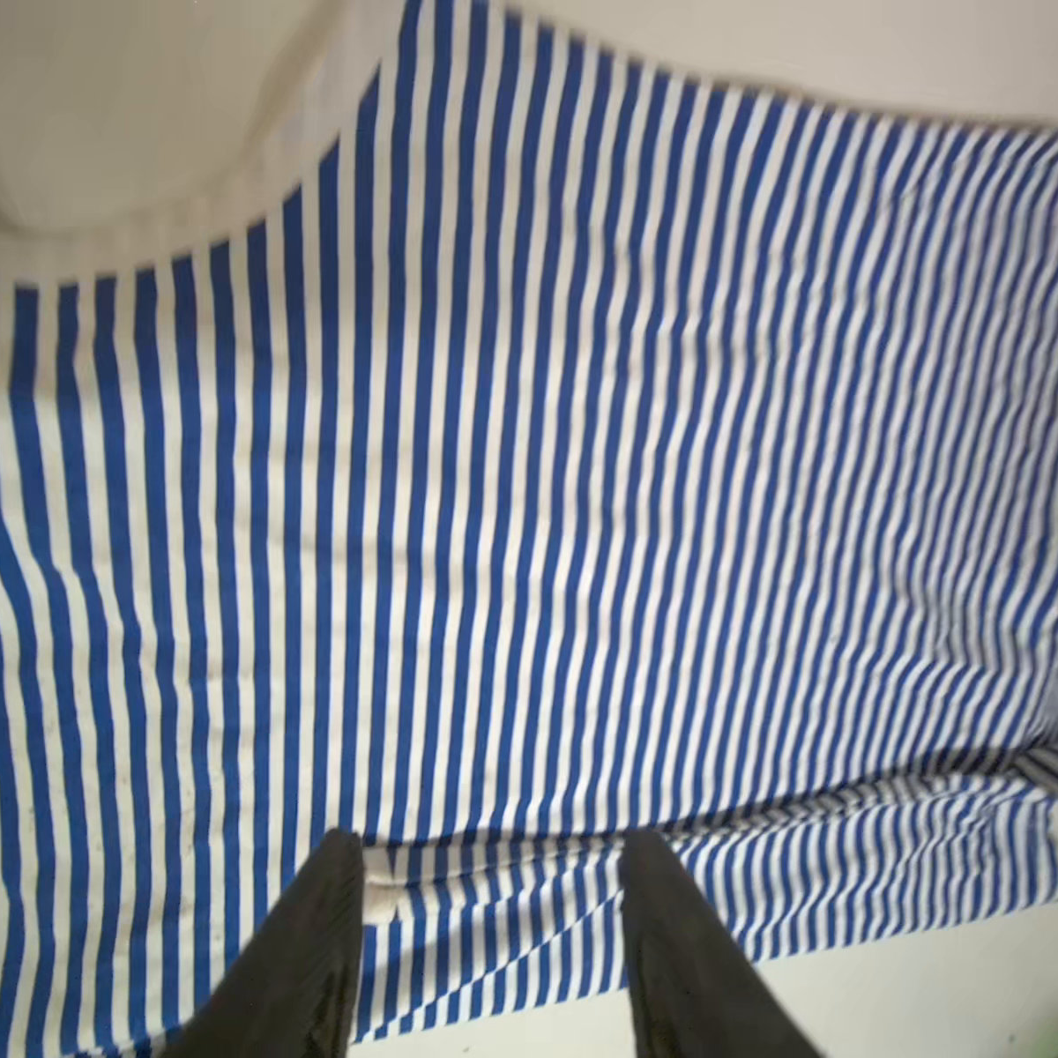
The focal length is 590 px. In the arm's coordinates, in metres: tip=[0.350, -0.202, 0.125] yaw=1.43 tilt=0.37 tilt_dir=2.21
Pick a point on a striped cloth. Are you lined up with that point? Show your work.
Striped cloth: at (493, 509)
Where the gripper would land: (400, 617)
Gap right in the picture ≈ 0.033 m
Gap up in the picture ≈ 0.034 m
Picture right, in the arm's axes = (cos(yaw), sin(yaw)) = (cos(1.43), sin(1.43)) = (0.140, 0.990)
Picture up, in the arm's axes = (-sin(yaw), cos(yaw)) = (-0.990, 0.140)
Move = gap right × picture right + gap up × picture up = 0.033 × (0.140, 0.990) + 0.034 × (-0.990, 0.140) = (-0.029, 0.037) m
Goal = tip + move = (0.350, -0.202) + (-0.029, 0.037) = (0.321, -0.165) m
Length of the move = √((-0.029)² + 0.037²) = 0.047 m
Lined up (within 0.02 m)? 0.047 ≥ 0.02, so no
